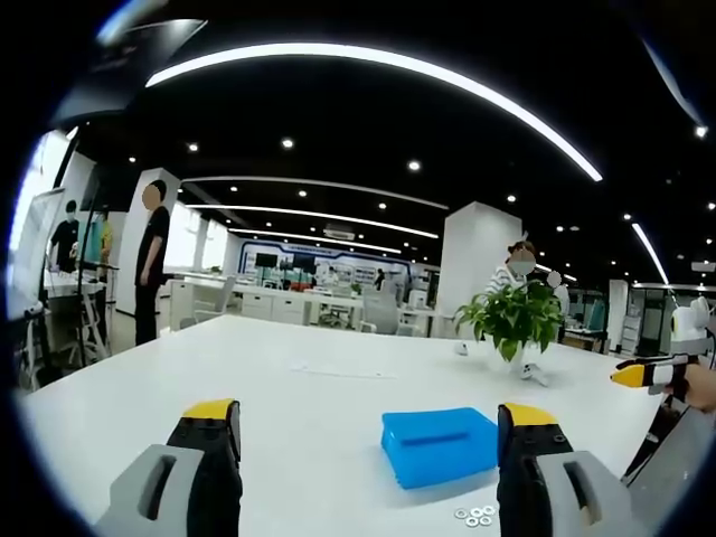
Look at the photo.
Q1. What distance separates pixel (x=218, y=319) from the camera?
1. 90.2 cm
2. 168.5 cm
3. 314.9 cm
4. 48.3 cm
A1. 1

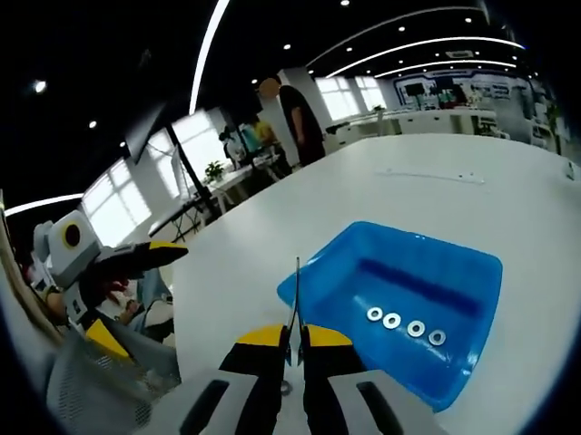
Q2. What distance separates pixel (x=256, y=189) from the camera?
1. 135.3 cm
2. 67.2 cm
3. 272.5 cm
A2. 3

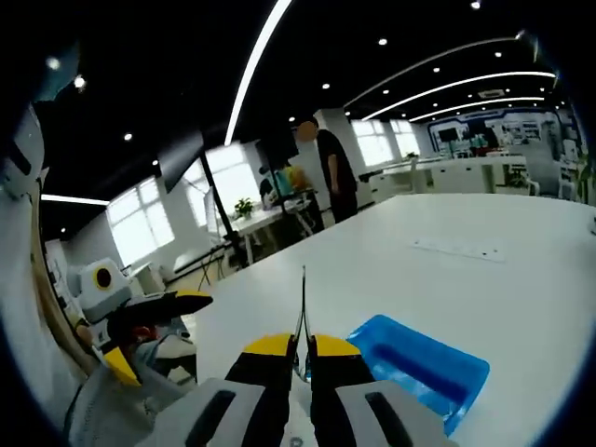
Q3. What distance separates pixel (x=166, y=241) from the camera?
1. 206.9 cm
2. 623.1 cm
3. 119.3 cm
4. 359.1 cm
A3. 4

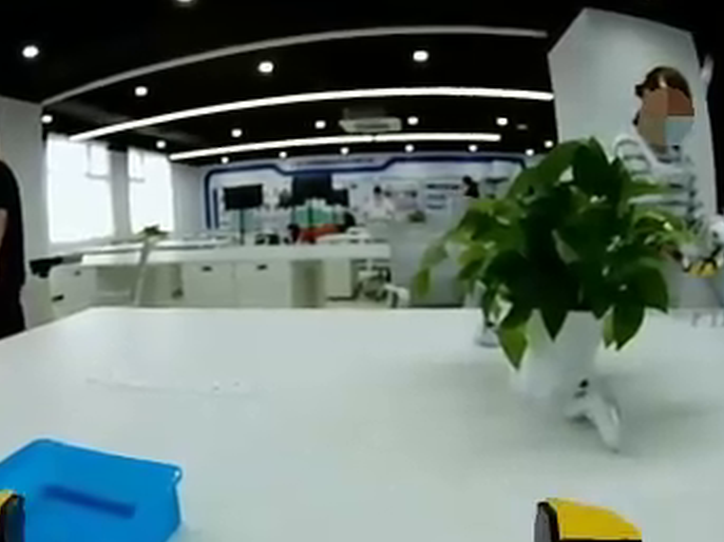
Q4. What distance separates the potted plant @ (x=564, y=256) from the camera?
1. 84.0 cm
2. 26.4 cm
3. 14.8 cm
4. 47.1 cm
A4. 4

